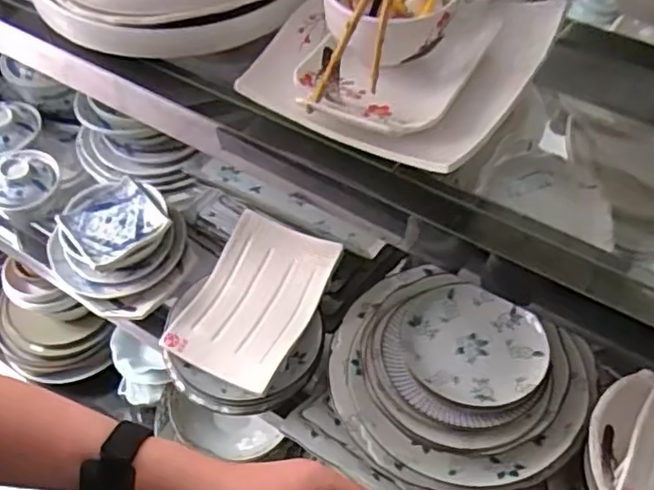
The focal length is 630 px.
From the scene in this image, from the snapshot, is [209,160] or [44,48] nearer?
[44,48]

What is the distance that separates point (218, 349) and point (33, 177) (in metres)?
0.478

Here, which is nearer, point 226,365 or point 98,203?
point 226,365

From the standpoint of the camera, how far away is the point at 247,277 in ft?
2.602

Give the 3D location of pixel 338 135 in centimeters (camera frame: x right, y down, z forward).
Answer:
(0.6, -9.2, 58.4)

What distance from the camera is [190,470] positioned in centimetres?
38.5

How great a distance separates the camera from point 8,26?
2.433 feet

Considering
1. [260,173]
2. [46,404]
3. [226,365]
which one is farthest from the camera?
[260,173]

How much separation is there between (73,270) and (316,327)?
0.376 m

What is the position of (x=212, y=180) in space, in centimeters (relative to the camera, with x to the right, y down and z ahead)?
(-16.9, -8.9, 92.0)

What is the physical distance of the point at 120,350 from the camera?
1292 millimetres

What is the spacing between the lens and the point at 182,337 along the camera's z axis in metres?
0.740

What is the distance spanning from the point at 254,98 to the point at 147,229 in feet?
1.185

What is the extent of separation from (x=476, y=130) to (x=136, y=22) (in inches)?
13.47

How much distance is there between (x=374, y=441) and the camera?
67.2cm

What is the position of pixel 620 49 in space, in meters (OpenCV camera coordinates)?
(0.301, -0.196, 0.739)

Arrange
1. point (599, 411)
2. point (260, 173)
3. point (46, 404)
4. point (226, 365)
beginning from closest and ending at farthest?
point (46, 404) → point (599, 411) → point (226, 365) → point (260, 173)

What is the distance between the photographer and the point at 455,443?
63.0cm

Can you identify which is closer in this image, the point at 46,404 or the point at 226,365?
the point at 46,404

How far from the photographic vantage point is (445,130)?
1.878 ft

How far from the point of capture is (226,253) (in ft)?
2.687

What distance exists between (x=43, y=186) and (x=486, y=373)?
73.7cm

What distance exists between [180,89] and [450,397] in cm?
42.6
